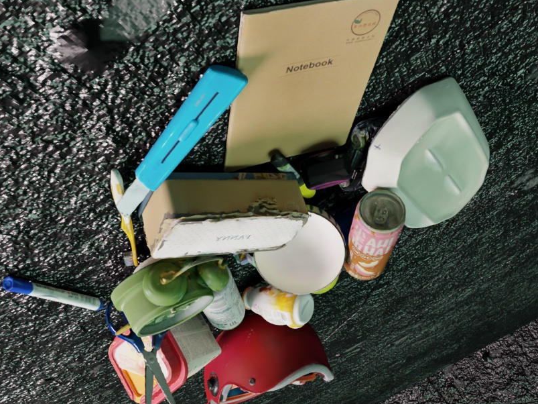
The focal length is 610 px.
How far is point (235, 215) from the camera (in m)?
0.628
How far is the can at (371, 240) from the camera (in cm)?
75.4
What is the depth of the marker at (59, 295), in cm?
71.2
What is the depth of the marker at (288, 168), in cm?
70.6
